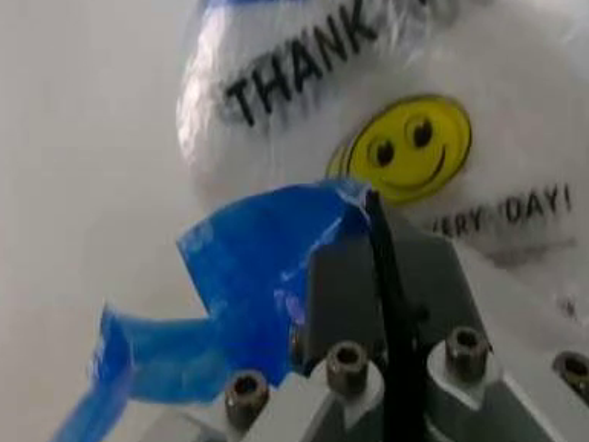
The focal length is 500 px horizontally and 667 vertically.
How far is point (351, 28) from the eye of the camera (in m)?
0.39

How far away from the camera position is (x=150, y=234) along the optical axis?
0.55 meters

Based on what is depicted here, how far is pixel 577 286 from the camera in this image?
1.216ft

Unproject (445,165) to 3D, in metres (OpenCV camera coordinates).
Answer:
(0.117, -0.032, 0.380)

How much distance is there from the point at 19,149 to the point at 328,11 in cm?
37.0

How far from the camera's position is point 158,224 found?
0.55m

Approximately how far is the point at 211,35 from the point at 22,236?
330 millimetres

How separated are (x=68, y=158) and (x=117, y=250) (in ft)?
0.29

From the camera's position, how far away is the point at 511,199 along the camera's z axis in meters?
0.37

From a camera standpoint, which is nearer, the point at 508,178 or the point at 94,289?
the point at 508,178

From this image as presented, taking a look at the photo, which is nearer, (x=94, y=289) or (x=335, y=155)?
(x=335, y=155)

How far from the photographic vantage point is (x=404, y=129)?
0.39 meters

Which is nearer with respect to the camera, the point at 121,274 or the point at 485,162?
the point at 485,162

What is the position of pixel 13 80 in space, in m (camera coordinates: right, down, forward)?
(-0.292, -0.109, 0.530)

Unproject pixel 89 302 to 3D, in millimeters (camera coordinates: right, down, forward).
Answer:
(-242, 72, 600)

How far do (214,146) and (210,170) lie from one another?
0.054ft

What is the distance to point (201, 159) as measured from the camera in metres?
0.43

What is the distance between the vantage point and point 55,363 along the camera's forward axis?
25.25 inches

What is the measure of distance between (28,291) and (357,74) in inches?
18.00

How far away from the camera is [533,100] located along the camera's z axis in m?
0.35

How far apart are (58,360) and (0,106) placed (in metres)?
0.24
